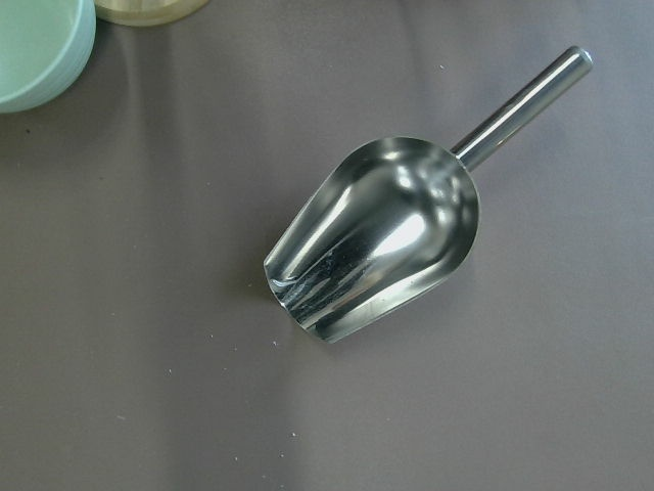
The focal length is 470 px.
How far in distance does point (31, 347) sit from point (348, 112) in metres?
0.280

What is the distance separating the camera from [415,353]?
32.3 cm

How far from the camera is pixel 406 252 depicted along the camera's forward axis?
30.0 cm

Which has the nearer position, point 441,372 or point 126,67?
point 441,372

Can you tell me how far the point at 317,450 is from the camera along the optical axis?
1.057ft

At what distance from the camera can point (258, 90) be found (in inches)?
13.29

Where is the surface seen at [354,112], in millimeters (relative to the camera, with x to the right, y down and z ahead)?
(18, -93, 334)

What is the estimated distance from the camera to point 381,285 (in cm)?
30.1

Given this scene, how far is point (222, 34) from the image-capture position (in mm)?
341

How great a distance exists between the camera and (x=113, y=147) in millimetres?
339

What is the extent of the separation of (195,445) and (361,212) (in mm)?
196

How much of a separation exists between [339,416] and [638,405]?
20.0 cm

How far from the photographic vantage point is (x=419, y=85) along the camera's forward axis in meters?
0.333

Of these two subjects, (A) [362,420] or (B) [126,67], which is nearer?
(A) [362,420]

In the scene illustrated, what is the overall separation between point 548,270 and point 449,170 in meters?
0.106

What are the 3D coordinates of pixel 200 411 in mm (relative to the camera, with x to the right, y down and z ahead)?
(-88, 116, 326)

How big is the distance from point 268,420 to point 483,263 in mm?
183

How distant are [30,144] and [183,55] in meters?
0.129

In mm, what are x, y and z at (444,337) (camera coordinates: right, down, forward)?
(79, 64, 323)

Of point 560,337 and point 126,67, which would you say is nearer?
point 560,337

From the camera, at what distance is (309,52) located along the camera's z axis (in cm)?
33.8
